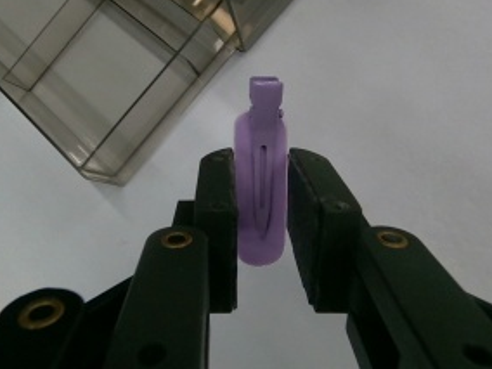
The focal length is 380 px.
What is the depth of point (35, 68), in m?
0.202
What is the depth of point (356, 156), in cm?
16.1
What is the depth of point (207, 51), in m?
0.171
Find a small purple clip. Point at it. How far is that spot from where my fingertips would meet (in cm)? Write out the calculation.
Where the fingertips would meet: pixel (261, 182), depth ≈ 11.2 cm
Small purple clip: pixel (260, 146), depth ≈ 9.0 cm
Forward = object depth − fingertip depth = 9.0 − 11.2 = -2.2 cm
Right of the fingertips ≈ -0.2 cm
Down from the fingertips ≈ -1.0 cm
Distance = √(forward² + right² + down²) = √((-2.2)² + (-0.2)² + (-1.0)²) = 2.4 cm
